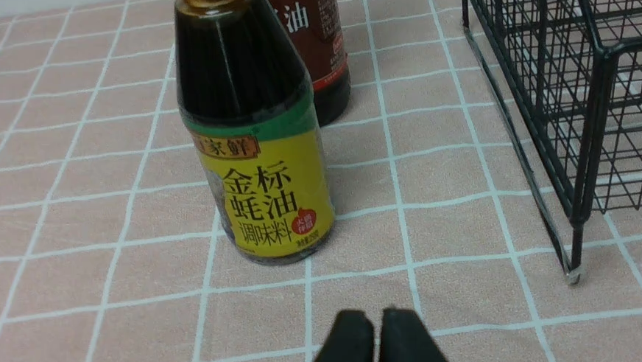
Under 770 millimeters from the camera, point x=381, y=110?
yep
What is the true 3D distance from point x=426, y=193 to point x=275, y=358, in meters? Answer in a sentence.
A string stretched from point x=426, y=193 to point x=275, y=358 would measure 0.120 meters.
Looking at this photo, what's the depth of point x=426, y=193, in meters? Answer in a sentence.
In camera coordinates, point x=426, y=193 has a depth of 0.347 meters.
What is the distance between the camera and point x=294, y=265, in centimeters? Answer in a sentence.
The distance between the lens and point x=294, y=265 is 32.4 centimeters.
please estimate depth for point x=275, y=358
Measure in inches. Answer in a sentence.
Measured from the camera, point x=275, y=358 is 11.2 inches away.
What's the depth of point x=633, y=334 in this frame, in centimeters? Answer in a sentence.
The distance between the lens and point x=633, y=334 is 26.6 centimeters.
